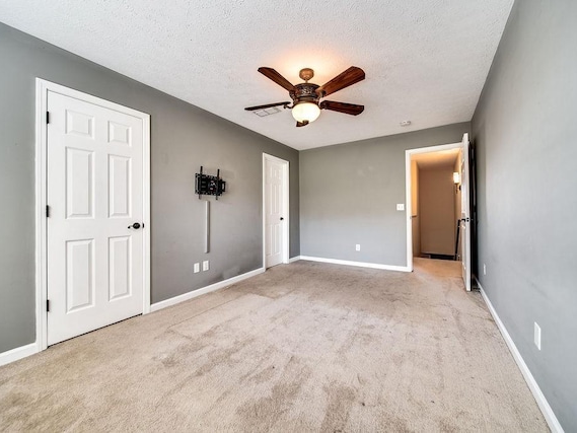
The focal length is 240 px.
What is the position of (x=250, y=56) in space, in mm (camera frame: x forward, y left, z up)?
(2152, 331, 1427)

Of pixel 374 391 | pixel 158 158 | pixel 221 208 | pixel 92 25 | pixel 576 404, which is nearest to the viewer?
pixel 576 404

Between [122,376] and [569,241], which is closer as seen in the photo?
[569,241]

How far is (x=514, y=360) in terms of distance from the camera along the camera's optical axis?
169 cm

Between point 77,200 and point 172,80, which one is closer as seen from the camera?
point 77,200

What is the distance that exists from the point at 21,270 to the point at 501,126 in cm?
403

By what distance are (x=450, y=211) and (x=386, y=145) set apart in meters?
4.20

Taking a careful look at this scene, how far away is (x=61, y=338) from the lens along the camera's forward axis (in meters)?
2.03

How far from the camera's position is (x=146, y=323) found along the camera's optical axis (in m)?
2.35

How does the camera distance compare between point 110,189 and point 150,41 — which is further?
point 110,189

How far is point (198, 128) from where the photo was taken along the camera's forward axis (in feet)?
10.4

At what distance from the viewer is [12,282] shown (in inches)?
71.1

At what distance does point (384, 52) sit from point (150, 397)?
3064mm

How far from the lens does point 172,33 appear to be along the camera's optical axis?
1890mm

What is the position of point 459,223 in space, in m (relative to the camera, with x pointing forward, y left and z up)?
(5.00, -3.57, -0.15)

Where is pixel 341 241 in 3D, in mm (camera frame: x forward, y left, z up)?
(4926, -1085, -520)

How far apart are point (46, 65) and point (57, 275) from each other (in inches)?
67.8

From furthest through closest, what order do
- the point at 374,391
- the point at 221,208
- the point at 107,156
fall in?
the point at 221,208 > the point at 107,156 > the point at 374,391

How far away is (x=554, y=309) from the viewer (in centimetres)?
120

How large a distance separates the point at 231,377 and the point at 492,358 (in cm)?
184

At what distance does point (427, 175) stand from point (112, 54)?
25.9 feet

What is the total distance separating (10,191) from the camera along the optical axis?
1.80 meters

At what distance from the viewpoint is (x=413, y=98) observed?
2.94 meters
